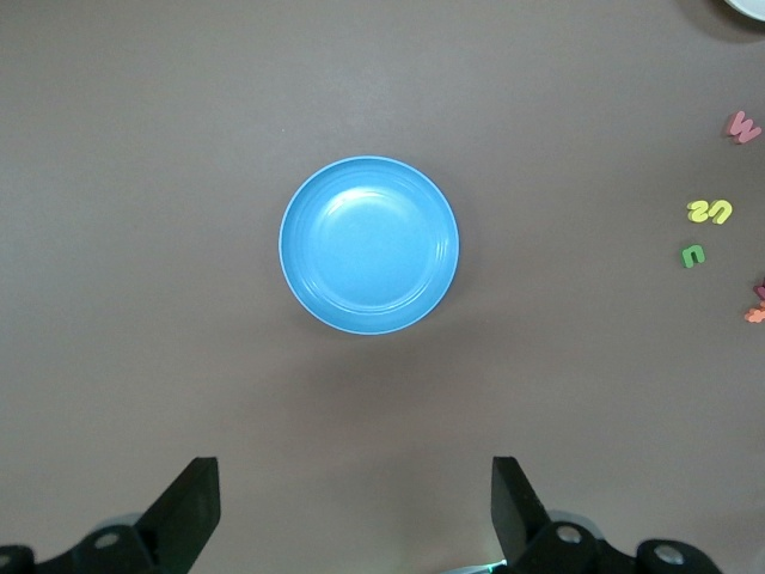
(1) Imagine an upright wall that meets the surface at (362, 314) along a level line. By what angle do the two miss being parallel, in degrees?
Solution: 66°
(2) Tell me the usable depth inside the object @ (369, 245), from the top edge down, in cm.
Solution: 1.7 centimetres
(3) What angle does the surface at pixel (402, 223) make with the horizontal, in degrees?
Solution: 2°
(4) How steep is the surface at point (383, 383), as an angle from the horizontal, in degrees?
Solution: 0°
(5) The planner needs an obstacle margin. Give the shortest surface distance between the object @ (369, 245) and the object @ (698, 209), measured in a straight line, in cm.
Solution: 26.9 centimetres
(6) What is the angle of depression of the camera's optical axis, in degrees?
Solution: 78°
